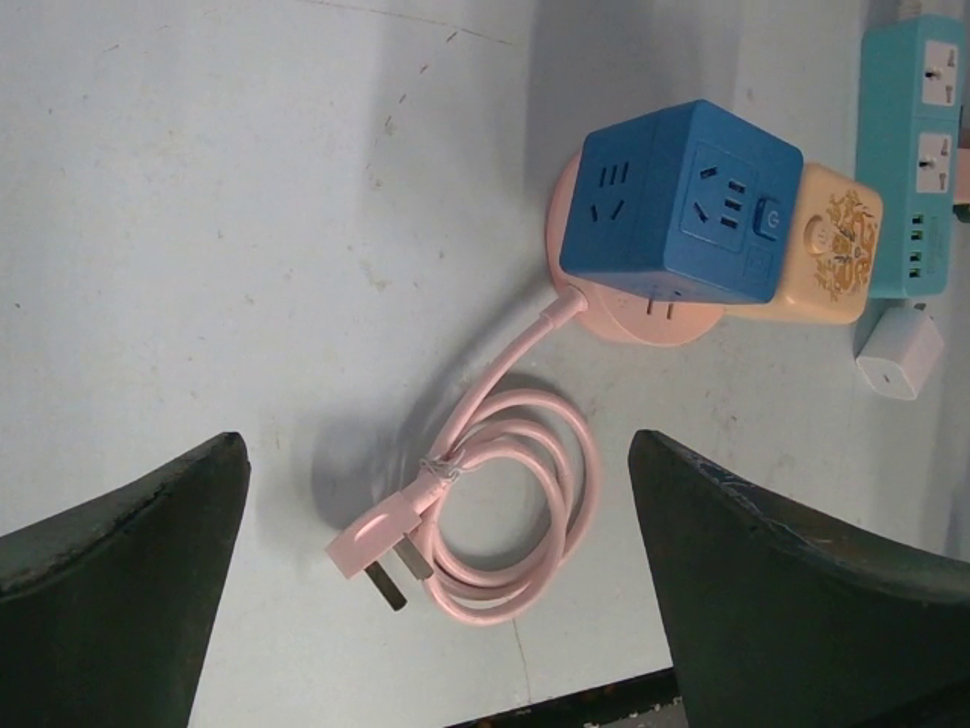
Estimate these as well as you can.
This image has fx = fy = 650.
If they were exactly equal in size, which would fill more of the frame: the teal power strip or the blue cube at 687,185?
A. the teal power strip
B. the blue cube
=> B.
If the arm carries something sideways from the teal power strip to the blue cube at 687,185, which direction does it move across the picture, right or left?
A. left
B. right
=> A.
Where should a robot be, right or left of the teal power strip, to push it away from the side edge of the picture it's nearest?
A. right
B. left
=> A.
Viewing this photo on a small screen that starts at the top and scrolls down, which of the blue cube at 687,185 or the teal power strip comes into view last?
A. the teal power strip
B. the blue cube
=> B.
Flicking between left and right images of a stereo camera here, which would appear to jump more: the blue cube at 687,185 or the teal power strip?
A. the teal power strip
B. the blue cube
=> B.
